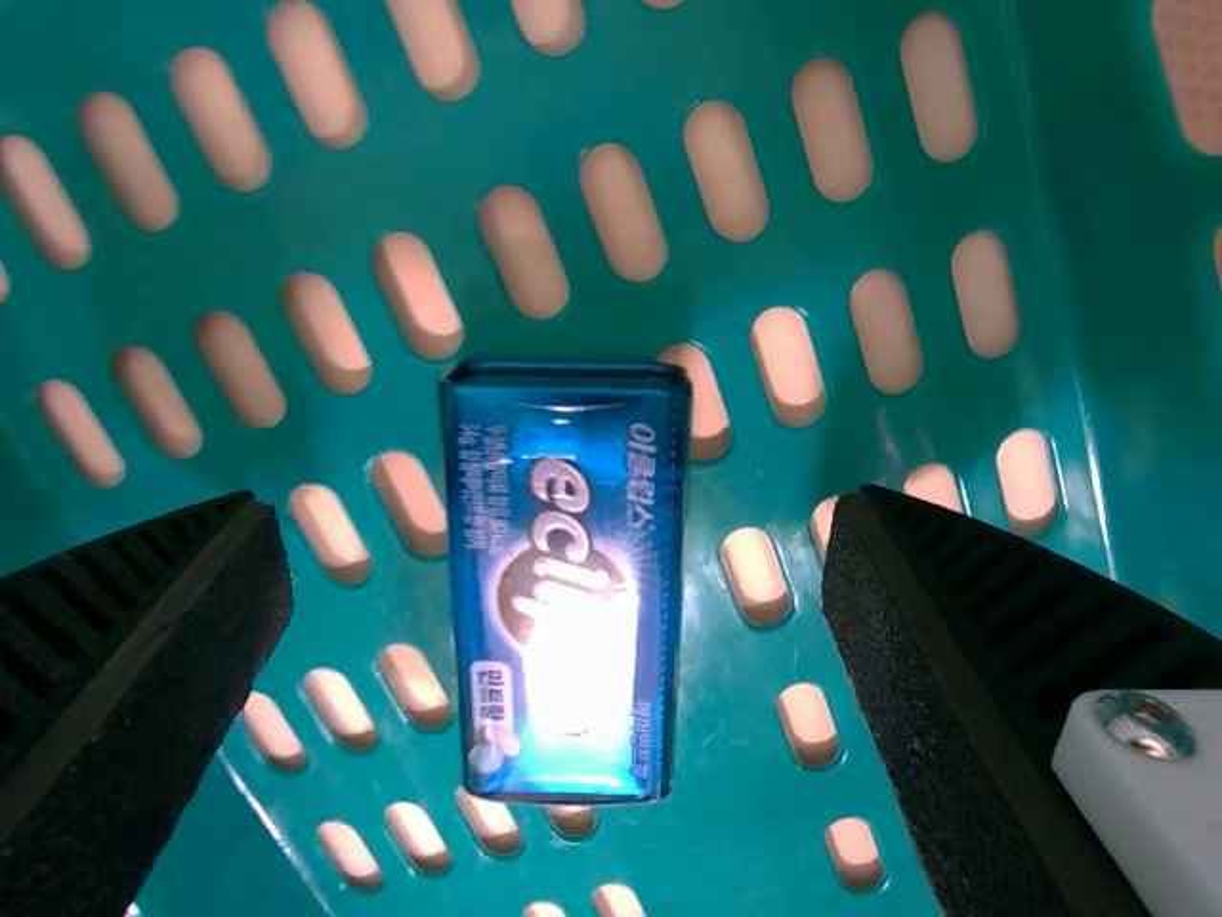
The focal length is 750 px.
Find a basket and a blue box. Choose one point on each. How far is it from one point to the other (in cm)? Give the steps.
Basket: at (919, 228), depth: about 12.5 cm
Blue box: at (566, 453), depth: about 11.6 cm
Difference across the image: about 7.0 cm
Depth difference = 12.5 - 11.6 = 0.9 cm
Distance = sqrt(difference across the image^2 + depth difference^2) = sqrt(7.0^2 + 0.9^2) = 7.1 cm
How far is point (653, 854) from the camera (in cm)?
16.7
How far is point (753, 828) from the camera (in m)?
0.17
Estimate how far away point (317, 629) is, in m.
0.15
